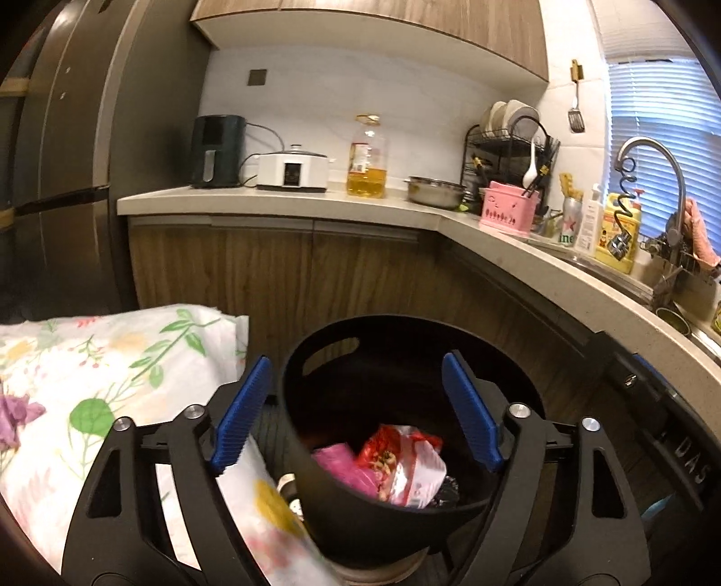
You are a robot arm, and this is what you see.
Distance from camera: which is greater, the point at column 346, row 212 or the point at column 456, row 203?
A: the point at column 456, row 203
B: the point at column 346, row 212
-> A: the point at column 456, row 203
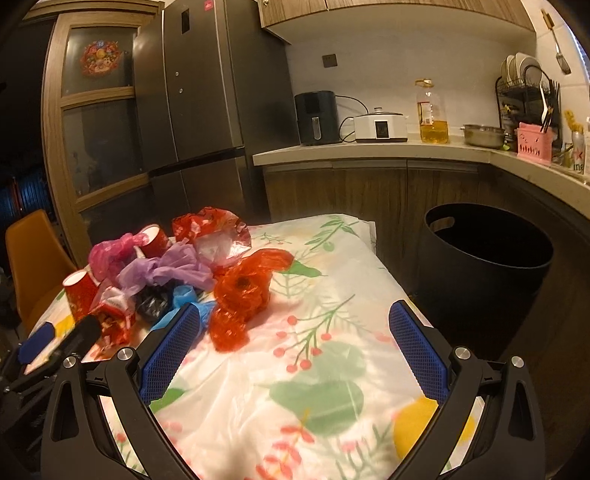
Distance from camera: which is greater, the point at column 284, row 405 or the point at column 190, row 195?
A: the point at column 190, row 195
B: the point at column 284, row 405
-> A: the point at column 190, row 195
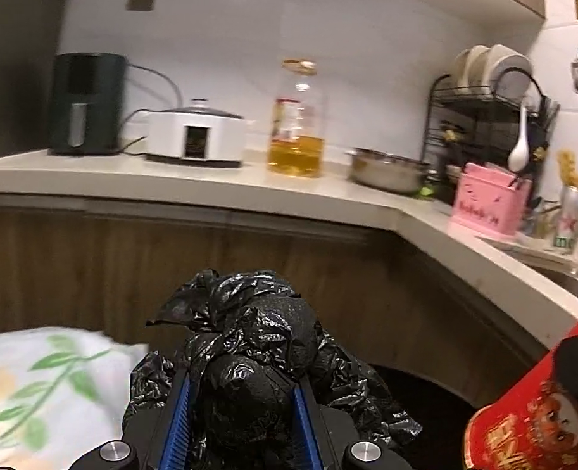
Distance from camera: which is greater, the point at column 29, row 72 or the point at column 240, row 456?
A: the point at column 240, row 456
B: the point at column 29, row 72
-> B: the point at column 29, row 72
